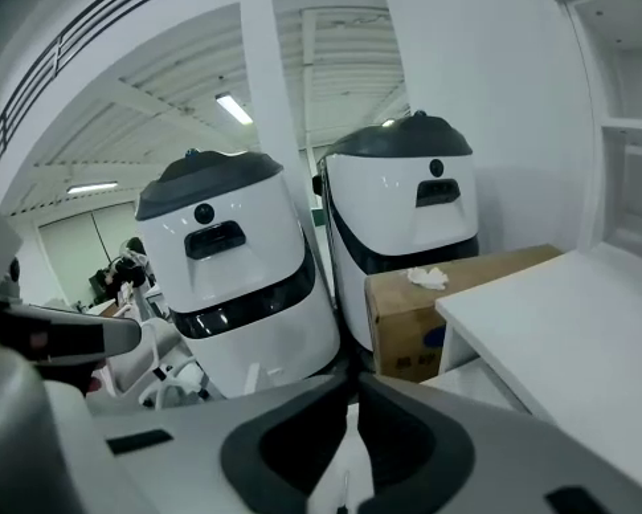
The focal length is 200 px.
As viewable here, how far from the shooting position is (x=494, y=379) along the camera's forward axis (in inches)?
7.28

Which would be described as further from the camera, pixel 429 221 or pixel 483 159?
pixel 483 159

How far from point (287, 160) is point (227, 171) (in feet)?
2.517

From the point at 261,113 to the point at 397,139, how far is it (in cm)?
98.6

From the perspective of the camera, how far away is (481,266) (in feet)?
1.230

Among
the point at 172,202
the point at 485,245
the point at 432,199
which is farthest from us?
the point at 485,245

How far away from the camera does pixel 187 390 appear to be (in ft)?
3.372

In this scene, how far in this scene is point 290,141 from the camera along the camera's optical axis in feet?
3.770

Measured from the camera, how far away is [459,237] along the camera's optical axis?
0.580 metres

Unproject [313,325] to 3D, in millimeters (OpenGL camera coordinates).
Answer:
(-32, -245, -699)

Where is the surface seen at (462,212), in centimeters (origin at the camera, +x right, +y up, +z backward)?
(46.4, 15.8, -56.3)

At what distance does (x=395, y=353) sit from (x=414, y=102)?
1.419 m

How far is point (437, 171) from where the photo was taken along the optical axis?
511 millimetres

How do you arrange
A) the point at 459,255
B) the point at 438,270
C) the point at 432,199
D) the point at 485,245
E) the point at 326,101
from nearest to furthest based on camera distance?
the point at 438,270
the point at 432,199
the point at 459,255
the point at 485,245
the point at 326,101

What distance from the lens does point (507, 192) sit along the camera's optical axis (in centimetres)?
56.1

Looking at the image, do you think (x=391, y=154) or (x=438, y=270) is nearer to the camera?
(x=438, y=270)

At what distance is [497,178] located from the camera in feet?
1.959

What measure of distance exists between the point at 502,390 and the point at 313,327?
604 millimetres

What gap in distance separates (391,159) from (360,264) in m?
0.334

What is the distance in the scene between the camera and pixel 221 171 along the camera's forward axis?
0.506 meters

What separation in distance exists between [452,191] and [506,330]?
537mm

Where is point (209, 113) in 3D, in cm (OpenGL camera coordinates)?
(-186.2, 233.7, -278.4)

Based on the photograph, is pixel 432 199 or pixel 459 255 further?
pixel 459 255
